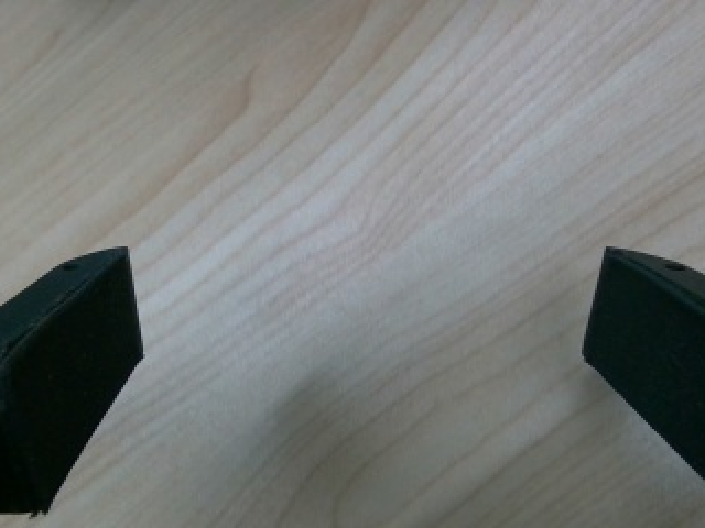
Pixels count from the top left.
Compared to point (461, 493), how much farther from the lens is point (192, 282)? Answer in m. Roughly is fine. 0.03m
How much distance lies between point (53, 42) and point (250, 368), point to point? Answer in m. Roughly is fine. 0.17m
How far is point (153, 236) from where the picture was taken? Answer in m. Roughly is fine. 0.15m
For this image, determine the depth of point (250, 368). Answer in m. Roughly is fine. 0.12m
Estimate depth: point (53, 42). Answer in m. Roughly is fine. 0.19m
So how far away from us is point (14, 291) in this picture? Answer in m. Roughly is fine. 0.15m
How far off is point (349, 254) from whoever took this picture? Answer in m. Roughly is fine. 0.13m
